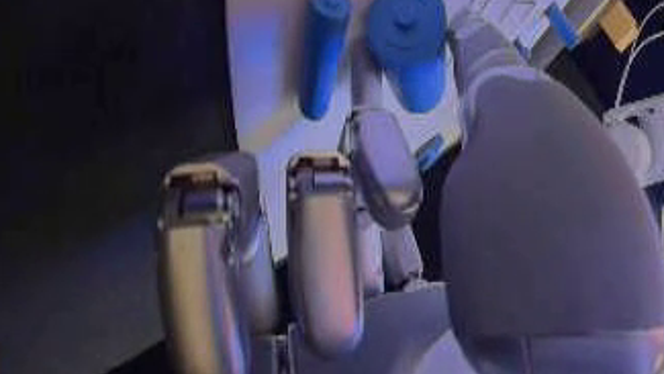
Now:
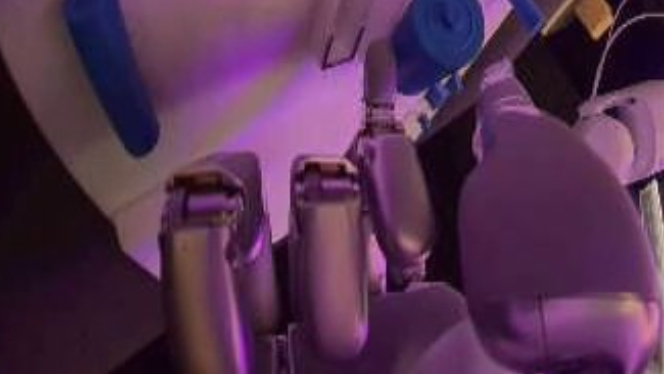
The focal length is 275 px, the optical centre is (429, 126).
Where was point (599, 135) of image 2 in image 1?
[620, 138]
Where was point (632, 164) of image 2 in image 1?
[649, 167]
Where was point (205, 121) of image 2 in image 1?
[338, 106]
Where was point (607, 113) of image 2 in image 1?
[629, 121]
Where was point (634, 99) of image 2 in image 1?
[653, 109]
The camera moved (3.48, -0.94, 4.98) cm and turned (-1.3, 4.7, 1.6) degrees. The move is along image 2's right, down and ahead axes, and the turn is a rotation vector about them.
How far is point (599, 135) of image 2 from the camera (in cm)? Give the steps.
In image 1: (620, 138)
Lens distortion: too large to triangulate
Depth by eye ~ 30.8 cm
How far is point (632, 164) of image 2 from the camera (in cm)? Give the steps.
In image 1: (649, 167)
Lens distortion: too large to triangulate
Depth by eye ~ 30.5 cm
